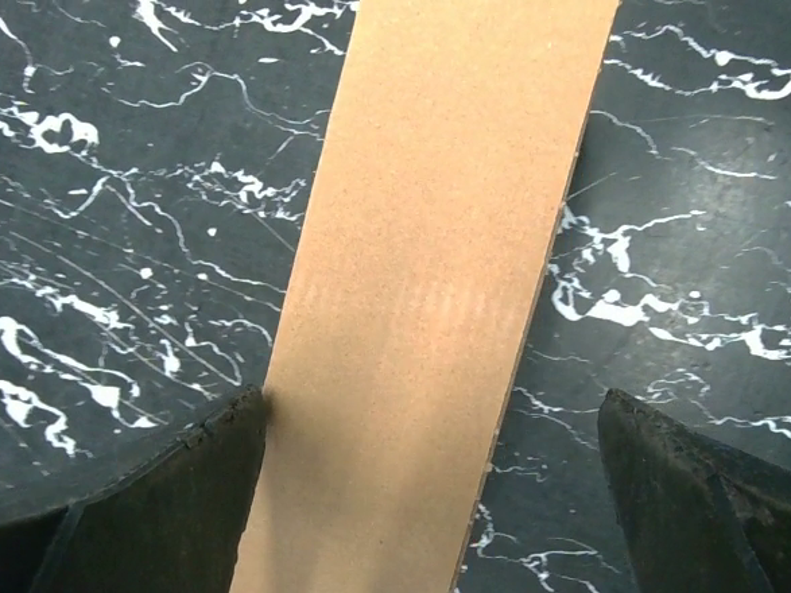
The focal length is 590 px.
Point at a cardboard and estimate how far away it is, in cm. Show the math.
Position in the image: (469, 74)
Opposite edges: (289, 289), (519, 350)
Span in the image = √((519 - 289)² + (350 - 289)²) = 238 px
Actual span ≈ 6.0 cm
Distance from the camera = focal length · actual span / span in the image = 590 · 6.0 / 238 = 14.9 cm
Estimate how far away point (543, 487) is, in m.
0.326
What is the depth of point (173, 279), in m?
0.344
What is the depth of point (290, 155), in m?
0.330
